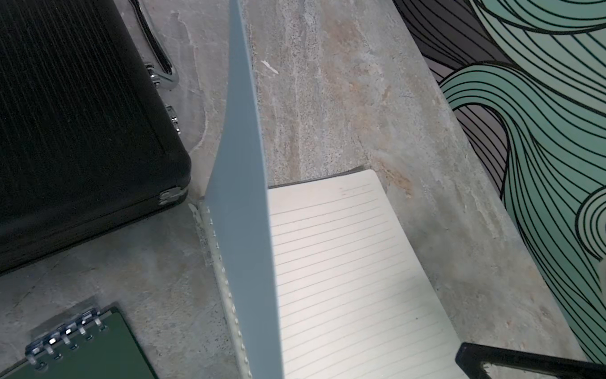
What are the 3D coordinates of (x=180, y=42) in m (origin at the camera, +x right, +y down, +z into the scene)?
(-0.120, -0.132, 0.303)

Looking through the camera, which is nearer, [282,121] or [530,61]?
[282,121]

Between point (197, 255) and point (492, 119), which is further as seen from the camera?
point (492, 119)

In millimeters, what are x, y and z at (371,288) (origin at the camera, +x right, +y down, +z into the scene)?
(66, 92, 289)

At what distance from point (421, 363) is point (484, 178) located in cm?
26.1

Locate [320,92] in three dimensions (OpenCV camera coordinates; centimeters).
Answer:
(1.9, -10.0, 35.6)

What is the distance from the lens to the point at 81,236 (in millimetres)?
196

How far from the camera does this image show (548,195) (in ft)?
1.452

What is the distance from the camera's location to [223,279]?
0.777ft

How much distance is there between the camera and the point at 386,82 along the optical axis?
41.3 centimetres

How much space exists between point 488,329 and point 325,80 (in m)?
0.322

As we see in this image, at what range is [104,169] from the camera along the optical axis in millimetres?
175

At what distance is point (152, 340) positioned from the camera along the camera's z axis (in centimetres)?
20.3

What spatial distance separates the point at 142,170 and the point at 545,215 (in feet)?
1.718

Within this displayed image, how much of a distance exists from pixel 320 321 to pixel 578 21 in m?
0.431

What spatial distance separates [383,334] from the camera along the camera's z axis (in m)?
0.277

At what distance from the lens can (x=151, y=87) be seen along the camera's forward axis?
0.207 m

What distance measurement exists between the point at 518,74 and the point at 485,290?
0.277 m

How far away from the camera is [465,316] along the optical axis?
0.327 meters

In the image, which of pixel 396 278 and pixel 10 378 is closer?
pixel 10 378

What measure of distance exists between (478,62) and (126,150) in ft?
1.597

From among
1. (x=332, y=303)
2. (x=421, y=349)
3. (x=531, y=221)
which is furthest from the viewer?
(x=531, y=221)

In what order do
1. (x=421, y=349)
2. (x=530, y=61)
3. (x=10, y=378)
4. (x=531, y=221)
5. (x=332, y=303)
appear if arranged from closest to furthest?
(x=10, y=378), (x=332, y=303), (x=421, y=349), (x=530, y=61), (x=531, y=221)
